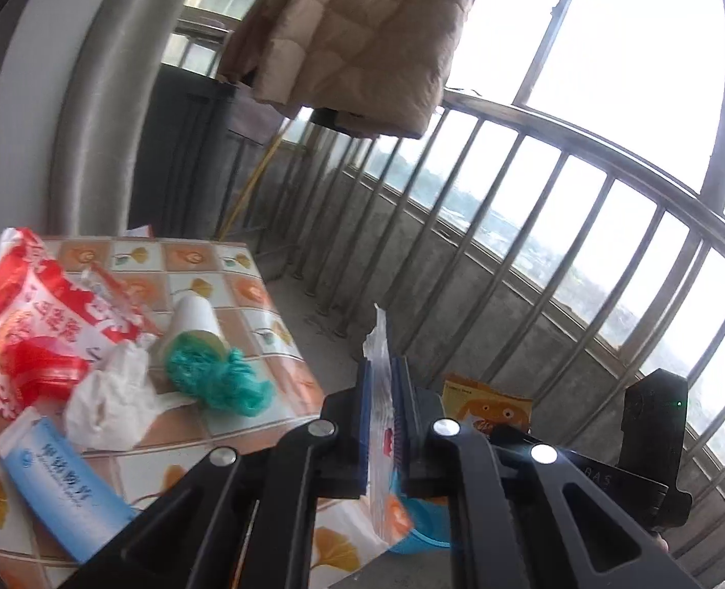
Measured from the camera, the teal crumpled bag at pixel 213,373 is 25.9 cm away.
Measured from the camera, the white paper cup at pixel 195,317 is 28.4 cm away.
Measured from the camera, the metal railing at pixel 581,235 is 58.7 cm away.
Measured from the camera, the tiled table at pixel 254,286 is 49.0 cm away.
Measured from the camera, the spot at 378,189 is 112.1 cm away.
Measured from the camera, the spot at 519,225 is 74.6 cm away.
